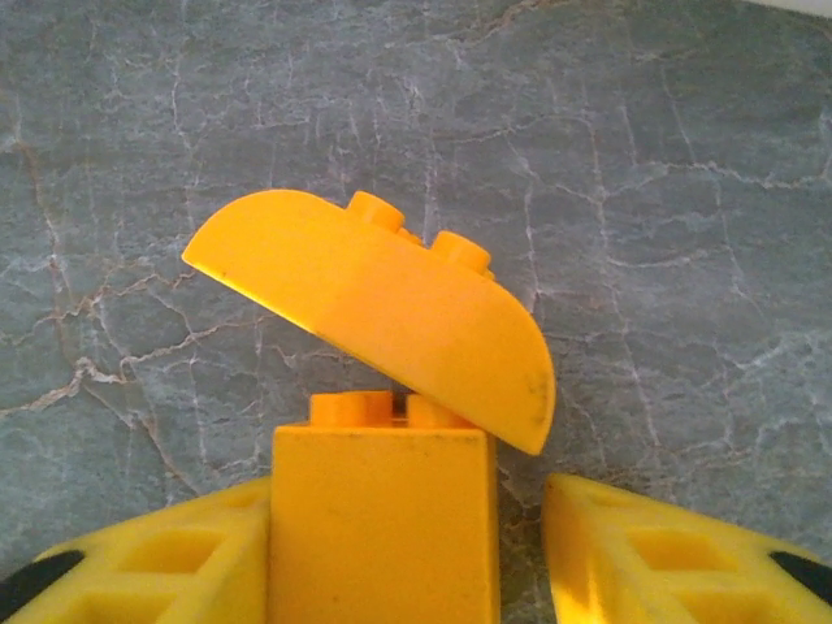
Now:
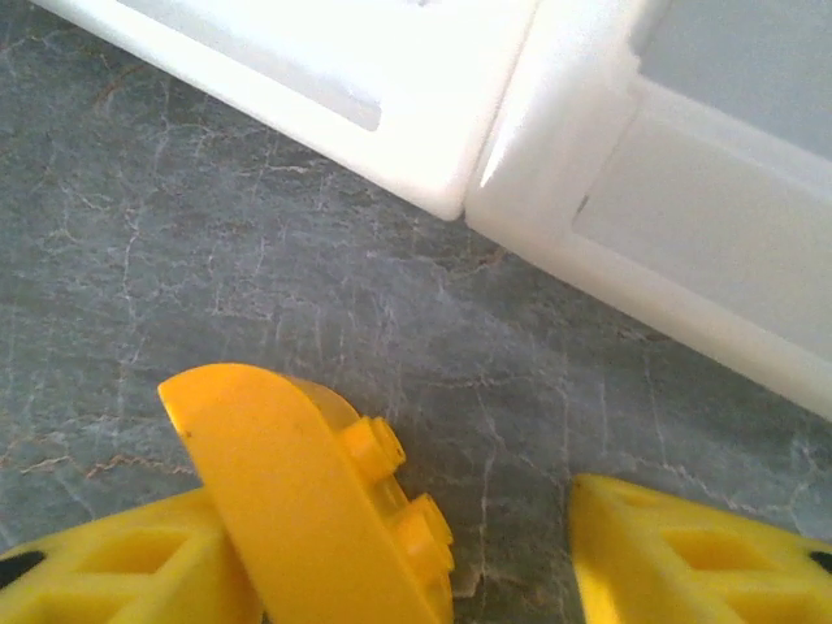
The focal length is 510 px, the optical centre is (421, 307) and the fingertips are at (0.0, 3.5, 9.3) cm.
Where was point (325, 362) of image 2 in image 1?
[364, 145]
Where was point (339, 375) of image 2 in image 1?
[378, 153]
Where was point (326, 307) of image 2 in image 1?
[357, 99]
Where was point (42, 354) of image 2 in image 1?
[117, 197]
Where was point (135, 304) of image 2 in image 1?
[188, 137]
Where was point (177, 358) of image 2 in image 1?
[233, 172]
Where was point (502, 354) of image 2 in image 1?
[524, 101]
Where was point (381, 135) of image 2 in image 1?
out of view
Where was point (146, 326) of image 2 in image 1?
[201, 153]
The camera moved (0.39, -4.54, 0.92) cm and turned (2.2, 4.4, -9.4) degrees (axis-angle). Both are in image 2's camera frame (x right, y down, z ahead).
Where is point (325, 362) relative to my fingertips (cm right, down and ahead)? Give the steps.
In image 1: (364, 145)
Lens distortion: small
Corrected for the turn = (364, 145) rotated by (-2.2, -4.4, 9.4) degrees = (351, 155)
Disparity in y = 155 - 362 = -207 px
Pixels from centre = 155 - 307 = -152 px
Depth = (focal length · move down - pixels from centre · move ahead) / disparity = (510 · (-4.54) - (-152) · 0.92) / (-207) = (-2315.4 - (-139.84)) / (-207) = -2175.56 / (-207) = 10.5 cm
Right of the camera = (x - centre x) · depth / focal length = (325 - 421) · 10.5 / 510 = -2.0 cm
Down from the camera = (y - centre y) · depth / focal length = (362 - 307) · 10.5 / 510 = 1.1 cm
Offset = (right, down, depth) - fingertips = (-2.0, 1.1, 10.5) - (0.0, 3.5, 9.3) = (-2.0, -2.4, 1.2) cm
Between the fingers? no
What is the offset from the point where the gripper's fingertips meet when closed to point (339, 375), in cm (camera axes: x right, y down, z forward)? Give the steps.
In image 1: (378, 153)
Lens distortion: small
Corrected for the turn = (378, 153) rotated by (-2.2, -4.4, 9.4) degrees = (363, 165)
Disparity in y = 165 - 375 = -210 px
Pixels from centre = 165 - 307 = -142 px
Depth = (focal length · move down - pixels from centre · move ahead) / disparity = (510 · (-4.54) - (-142) · 0.92) / (-210) = (-2315.4 - (-130.64)) / (-210) = -2184.76 / (-210) = 10.4 cm
Right of the camera = (x - centre x) · depth / focal length = (339 - 421) · 10.4 / 510 = -1.7 cm
Down from the camera = (y - centre y) · depth / focal length = (375 - 307) · 10.4 / 510 = 1.4 cm
Offset = (right, down, depth) - fingertips = (-1.7, 1.4, 10.4) - (0.0, 3.5, 9.3) = (-1.7, -2.1, 1.1) cm
Between the fingers? no
